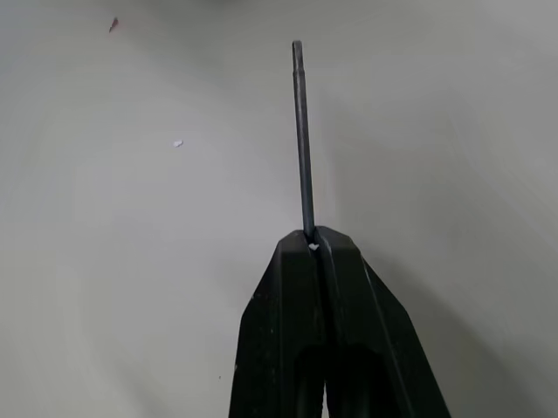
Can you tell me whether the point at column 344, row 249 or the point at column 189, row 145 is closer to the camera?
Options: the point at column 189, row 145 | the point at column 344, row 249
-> the point at column 344, row 249
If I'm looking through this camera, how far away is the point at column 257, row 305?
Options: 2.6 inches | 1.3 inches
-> 2.6 inches
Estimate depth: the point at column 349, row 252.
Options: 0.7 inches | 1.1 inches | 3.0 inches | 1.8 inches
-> 3.0 inches
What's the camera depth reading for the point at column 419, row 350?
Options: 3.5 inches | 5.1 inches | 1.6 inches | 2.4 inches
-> 2.4 inches
